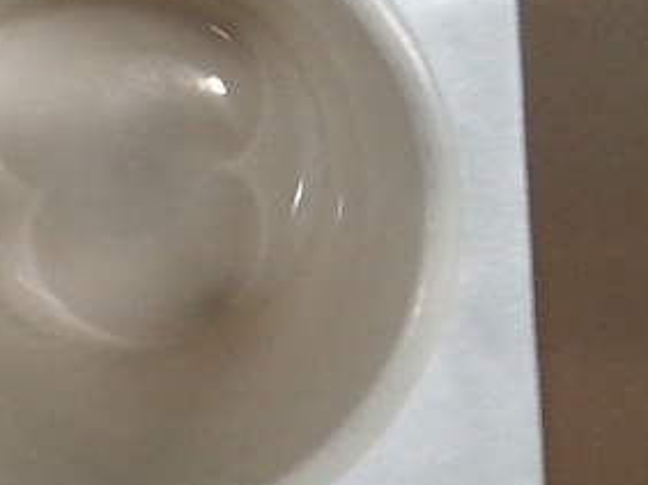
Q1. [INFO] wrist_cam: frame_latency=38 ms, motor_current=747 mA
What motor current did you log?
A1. 747 mA

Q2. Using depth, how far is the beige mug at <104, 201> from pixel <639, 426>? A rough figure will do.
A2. About 0.27 m

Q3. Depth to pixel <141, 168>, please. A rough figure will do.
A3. About 0.18 m

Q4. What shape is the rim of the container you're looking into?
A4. The visible part of the rim is a smooth curve, as if part of a circle.

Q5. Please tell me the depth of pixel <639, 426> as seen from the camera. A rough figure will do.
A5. About 0.38 m

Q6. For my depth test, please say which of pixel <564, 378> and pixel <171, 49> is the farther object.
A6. Pixel <564, 378>

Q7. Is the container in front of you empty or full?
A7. It looks empty

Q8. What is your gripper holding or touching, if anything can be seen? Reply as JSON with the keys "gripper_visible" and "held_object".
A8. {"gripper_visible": false, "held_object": null}

